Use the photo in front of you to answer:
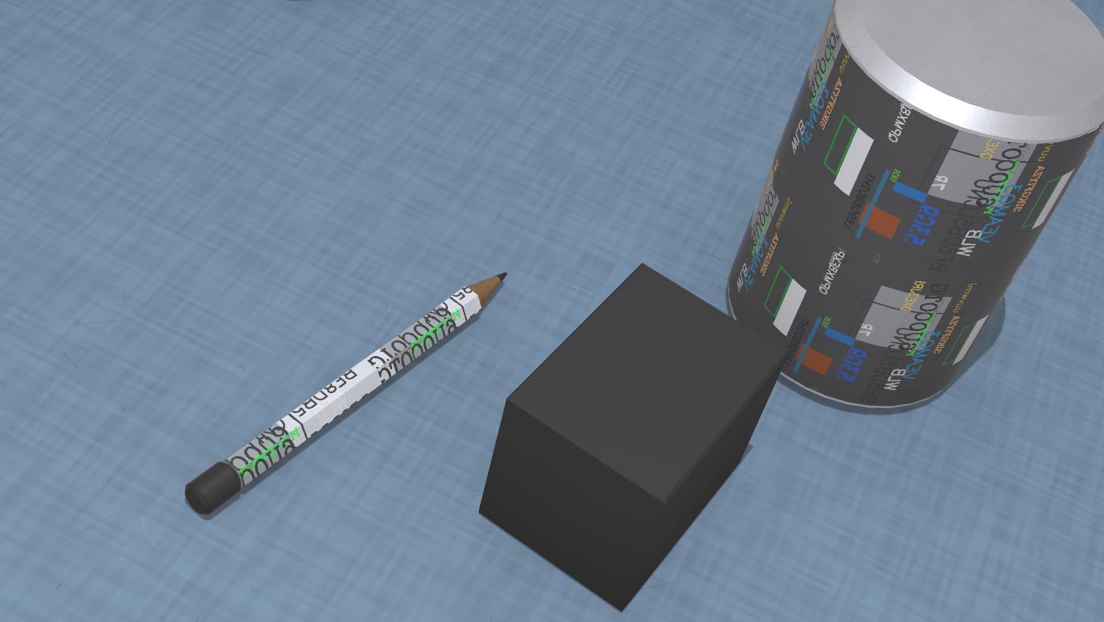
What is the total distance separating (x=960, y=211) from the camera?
0.36m

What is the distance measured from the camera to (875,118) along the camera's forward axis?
0.36 m

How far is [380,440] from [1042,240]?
0.782ft

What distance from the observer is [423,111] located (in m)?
0.48

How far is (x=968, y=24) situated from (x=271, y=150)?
0.686ft

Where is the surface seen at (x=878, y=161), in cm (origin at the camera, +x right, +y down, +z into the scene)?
(8.0, -3.7, 36.4)

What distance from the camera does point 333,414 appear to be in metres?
0.38

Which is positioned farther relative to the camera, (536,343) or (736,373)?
(536,343)

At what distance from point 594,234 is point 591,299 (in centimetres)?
2.8

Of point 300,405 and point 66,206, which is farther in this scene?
point 66,206

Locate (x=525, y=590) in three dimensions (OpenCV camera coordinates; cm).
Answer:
(-0.7, 6.9, 36.6)

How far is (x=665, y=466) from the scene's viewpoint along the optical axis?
338 mm

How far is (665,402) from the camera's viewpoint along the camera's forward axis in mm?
351

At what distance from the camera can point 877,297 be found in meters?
0.39

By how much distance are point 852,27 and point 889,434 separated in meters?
0.12

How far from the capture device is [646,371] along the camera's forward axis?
1.170 ft

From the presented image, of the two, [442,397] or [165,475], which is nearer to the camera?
[165,475]

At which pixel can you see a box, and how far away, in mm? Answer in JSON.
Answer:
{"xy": [628, 432], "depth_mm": 343}

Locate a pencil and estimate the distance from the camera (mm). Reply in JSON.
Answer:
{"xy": [334, 399], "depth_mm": 384}
